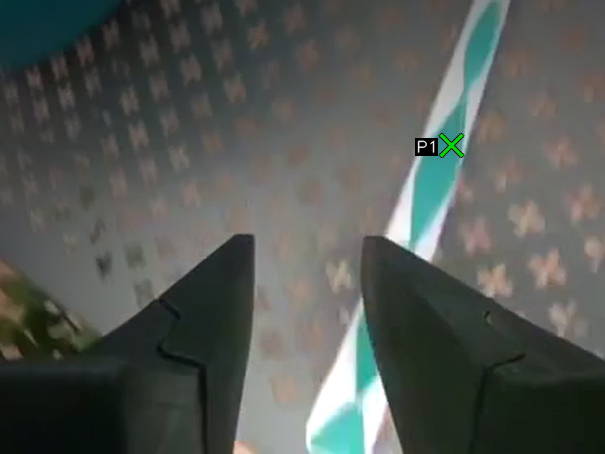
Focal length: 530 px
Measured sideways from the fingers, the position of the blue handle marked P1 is three centimetres right.
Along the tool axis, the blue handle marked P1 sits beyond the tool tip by two centimetres.
